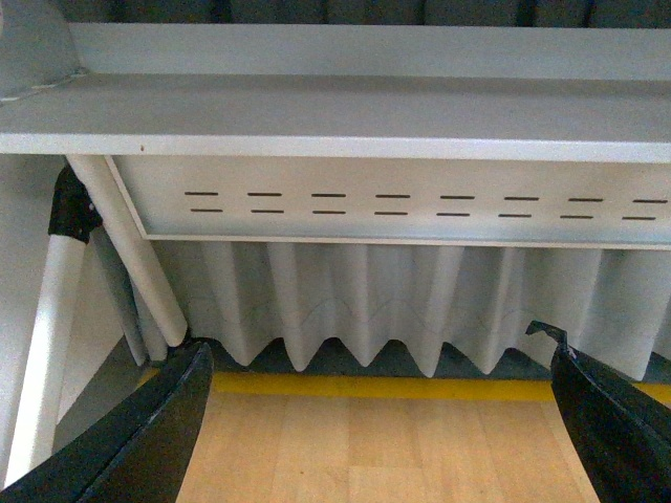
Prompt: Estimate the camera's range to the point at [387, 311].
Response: Roughly 73.8 centimeters.

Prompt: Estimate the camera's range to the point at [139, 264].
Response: Roughly 59.1 centimeters.

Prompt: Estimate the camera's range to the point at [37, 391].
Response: Roughly 44.3 centimeters.

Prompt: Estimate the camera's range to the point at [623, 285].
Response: Roughly 68.1 centimeters.

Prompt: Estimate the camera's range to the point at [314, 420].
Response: Roughly 73.1 centimeters.

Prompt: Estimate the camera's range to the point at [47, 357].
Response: Roughly 45.1 centimeters.

